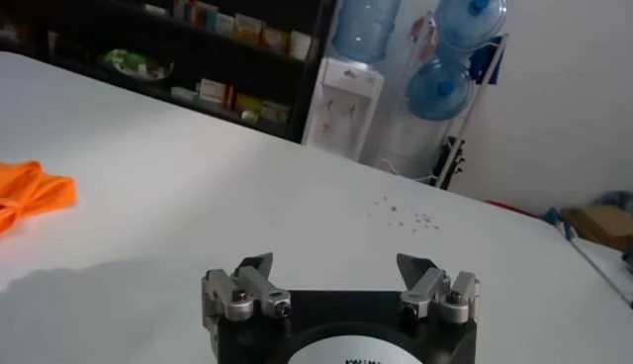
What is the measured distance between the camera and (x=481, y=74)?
4.614 ft

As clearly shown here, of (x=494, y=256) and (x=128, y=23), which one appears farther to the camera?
(x=128, y=23)

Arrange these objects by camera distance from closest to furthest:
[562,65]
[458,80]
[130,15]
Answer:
[458,80] → [562,65] → [130,15]

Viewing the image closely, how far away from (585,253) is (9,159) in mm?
861

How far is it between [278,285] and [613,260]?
1.989 feet

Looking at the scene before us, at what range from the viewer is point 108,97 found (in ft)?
2.04

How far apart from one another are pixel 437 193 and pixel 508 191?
1571 mm

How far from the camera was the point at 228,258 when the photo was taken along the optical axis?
1.103ft

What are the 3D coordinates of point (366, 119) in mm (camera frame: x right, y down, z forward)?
(215, -310, 1529)

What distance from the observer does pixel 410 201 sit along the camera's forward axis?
0.57 meters

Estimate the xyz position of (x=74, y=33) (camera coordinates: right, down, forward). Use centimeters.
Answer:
(-145.5, -90.2, 192.3)

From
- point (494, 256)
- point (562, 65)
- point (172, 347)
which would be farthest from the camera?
point (562, 65)

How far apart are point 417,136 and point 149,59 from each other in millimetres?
1585

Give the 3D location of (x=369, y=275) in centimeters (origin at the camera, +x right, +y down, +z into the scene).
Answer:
(5.5, 10.1, 37.0)

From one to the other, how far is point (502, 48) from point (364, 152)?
862 mm

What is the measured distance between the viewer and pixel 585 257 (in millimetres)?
559

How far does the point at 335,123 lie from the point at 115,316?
4.595 feet

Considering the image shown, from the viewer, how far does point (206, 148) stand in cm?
54.2

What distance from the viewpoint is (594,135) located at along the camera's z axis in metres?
1.73

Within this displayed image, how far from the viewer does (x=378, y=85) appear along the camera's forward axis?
1.46m

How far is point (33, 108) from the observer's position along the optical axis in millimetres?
506

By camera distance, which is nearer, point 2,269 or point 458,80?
point 2,269

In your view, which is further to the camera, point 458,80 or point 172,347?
point 458,80
